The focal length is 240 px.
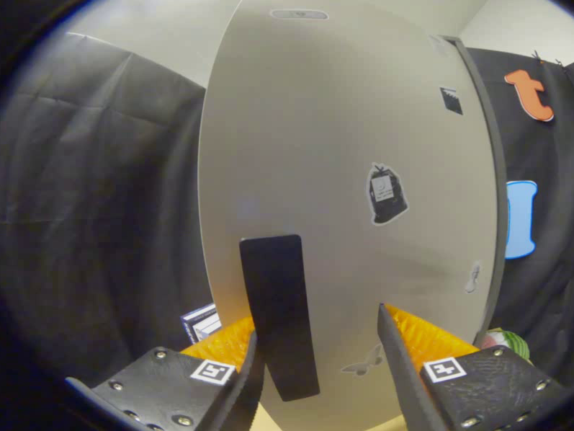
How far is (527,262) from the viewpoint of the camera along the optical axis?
50.7 centimetres

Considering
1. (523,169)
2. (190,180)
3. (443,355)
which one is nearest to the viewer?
(443,355)

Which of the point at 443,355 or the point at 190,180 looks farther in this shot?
the point at 190,180

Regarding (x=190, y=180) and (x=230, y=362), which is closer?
(x=230, y=362)

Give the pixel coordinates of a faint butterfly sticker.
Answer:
[363, 367]

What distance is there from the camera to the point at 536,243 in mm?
480

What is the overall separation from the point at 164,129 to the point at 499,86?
1374mm

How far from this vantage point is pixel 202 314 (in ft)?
1.915

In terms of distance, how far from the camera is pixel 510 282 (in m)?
0.548

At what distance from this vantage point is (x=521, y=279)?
521mm

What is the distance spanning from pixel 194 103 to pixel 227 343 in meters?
1.231

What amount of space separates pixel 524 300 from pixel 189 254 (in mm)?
1445

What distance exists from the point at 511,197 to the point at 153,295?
4.585 feet

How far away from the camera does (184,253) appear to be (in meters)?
0.959

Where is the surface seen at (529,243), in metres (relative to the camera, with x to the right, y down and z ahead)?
(0.850, 0.120, 0.499)

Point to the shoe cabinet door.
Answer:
[329, 165]

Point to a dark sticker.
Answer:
[387, 194]

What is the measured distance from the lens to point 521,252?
520mm

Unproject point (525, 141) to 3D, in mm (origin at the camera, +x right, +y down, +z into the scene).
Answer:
(807, -313, 462)

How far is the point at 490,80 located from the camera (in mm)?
483
